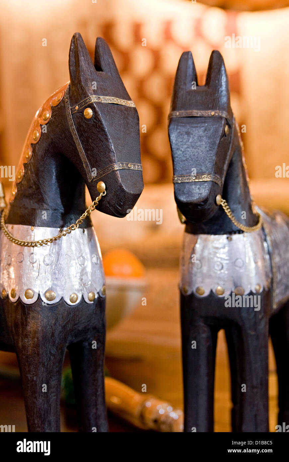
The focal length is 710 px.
Prompt: how far away is the orange fruit from the camera in this shot
Use millimeters. Number only.
Response: 943

Prompt: Report the depth value at the gold chain at (237, 222). Use millimeters. Number only.
Response: 560

